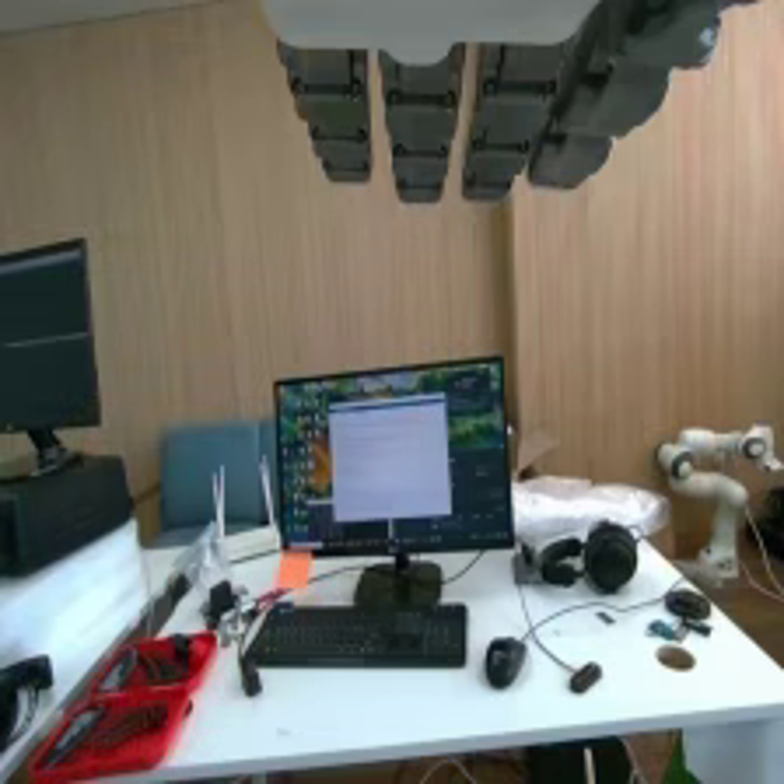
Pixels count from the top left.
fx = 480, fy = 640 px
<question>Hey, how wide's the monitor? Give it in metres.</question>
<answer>0.523m</answer>
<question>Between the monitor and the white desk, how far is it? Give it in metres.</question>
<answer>0.427m</answer>
